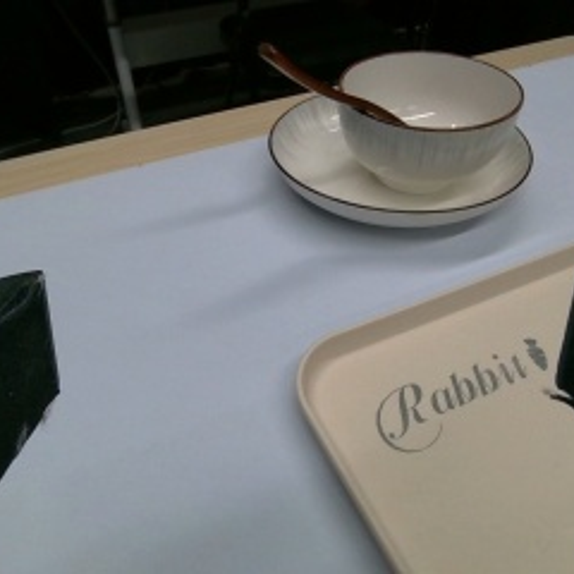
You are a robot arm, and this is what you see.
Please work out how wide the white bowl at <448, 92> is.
The white bowl at <448, 92>: about 102 mm.
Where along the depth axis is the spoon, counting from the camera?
Its depth is about 302 mm.
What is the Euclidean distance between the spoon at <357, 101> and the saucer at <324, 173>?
I'd say 84 mm.
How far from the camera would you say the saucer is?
Around 382 mm.
